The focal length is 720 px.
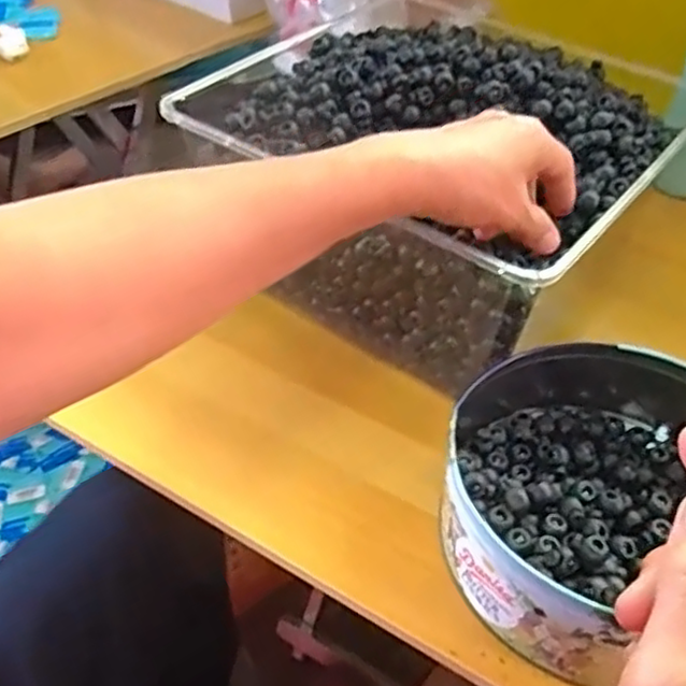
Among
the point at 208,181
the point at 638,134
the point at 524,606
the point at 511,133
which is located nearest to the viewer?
the point at 208,181

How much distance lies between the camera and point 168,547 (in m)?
0.48

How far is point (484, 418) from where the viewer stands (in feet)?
1.56

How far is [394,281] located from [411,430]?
0.10 m

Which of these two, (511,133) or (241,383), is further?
(241,383)

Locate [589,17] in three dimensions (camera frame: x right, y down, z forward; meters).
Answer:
(0.247, -0.325, 0.726)

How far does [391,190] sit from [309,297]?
197 mm

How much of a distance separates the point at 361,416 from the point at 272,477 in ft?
0.24

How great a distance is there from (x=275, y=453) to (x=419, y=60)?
0.997 ft

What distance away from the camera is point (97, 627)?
0.46 m

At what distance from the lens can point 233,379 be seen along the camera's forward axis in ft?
1.65

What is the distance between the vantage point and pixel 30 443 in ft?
3.02

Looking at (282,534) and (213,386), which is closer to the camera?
(282,534)

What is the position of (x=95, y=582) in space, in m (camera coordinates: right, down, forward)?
(-0.162, 0.156, 0.466)

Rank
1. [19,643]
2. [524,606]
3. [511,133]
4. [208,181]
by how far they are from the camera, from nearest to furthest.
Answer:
1. [208,181]
2. [524,606]
3. [511,133]
4. [19,643]

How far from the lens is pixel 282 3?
84.9 cm

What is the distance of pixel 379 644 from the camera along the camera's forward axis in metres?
0.91

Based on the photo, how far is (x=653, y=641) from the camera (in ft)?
0.64

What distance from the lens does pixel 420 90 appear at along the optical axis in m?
0.53

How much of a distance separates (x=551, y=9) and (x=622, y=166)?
340mm

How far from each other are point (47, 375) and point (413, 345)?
270 millimetres

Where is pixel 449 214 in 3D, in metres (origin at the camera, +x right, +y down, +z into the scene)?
(0.057, -0.068, 0.382)

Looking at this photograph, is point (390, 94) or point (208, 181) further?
point (390, 94)
